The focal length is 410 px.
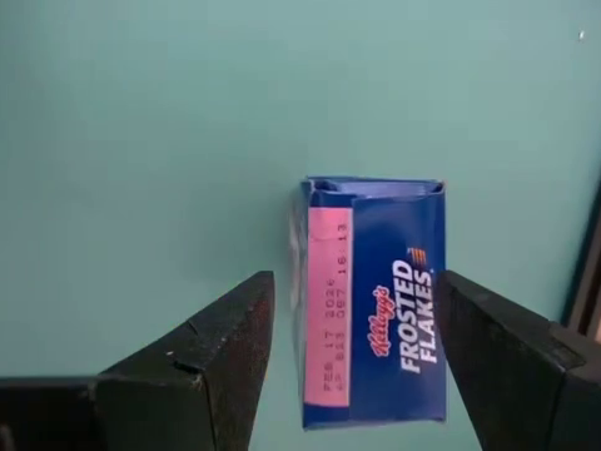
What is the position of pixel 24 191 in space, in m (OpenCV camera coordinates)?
(-0.148, -0.019, 0.227)

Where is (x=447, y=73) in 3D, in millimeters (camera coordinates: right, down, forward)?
(85, -88, 230)

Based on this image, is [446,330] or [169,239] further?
[169,239]

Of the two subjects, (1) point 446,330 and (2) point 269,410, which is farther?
(2) point 269,410

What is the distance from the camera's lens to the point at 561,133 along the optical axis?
0.23 meters

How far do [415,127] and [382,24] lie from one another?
0.06 metres

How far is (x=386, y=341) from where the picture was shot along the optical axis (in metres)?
0.11

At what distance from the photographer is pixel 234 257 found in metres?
0.23

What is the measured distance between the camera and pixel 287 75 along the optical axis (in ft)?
0.75

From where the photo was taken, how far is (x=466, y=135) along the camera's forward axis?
9.08 inches

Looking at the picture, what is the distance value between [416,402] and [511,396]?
48 millimetres

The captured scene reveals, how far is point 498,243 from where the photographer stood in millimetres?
232

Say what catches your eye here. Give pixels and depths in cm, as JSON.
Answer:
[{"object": "green mat", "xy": [115, 150], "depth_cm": 22.7}]

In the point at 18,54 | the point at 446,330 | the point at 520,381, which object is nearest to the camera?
the point at 520,381

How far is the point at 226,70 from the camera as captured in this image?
22.7cm

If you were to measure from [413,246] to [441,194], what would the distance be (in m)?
0.02

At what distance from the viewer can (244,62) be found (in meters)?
0.23

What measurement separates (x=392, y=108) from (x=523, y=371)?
0.619ft
